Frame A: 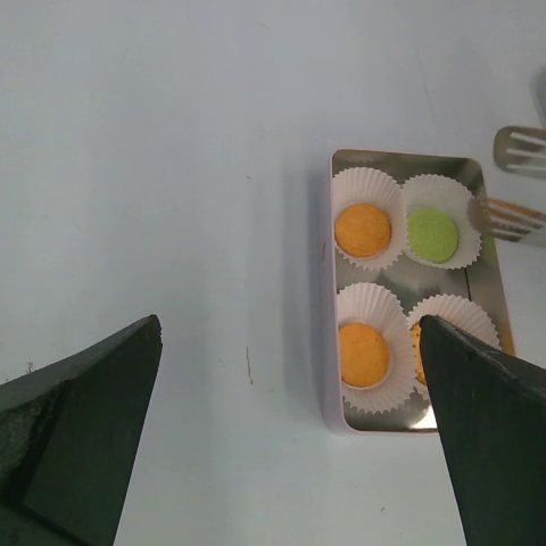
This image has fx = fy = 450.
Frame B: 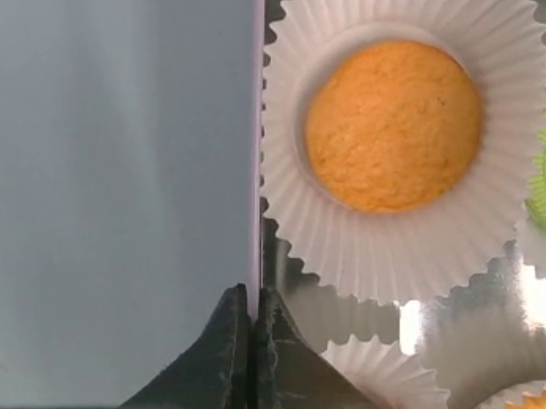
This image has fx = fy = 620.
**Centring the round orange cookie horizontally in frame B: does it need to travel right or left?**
left

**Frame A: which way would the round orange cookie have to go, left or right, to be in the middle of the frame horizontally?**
left

